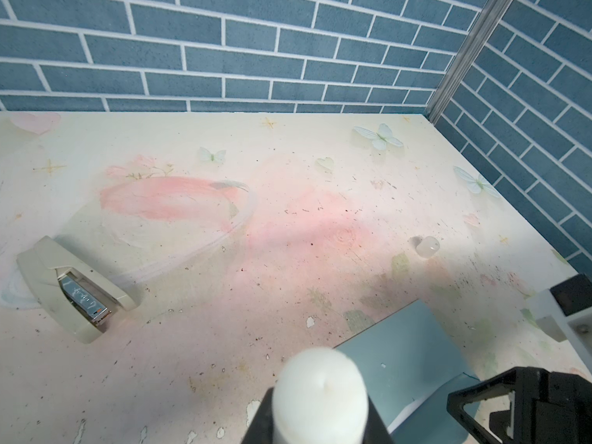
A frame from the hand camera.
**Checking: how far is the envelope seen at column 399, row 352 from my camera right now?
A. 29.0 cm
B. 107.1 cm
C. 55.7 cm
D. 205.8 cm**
A

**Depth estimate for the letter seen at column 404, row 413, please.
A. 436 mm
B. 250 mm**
B

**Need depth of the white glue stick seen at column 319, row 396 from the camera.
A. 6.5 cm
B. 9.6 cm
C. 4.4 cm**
A

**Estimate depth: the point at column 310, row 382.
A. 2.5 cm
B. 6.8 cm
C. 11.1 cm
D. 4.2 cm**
B

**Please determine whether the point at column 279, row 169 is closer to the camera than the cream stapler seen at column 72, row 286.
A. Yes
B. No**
B

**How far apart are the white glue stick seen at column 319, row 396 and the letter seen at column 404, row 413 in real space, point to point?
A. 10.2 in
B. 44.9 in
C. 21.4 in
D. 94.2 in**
A

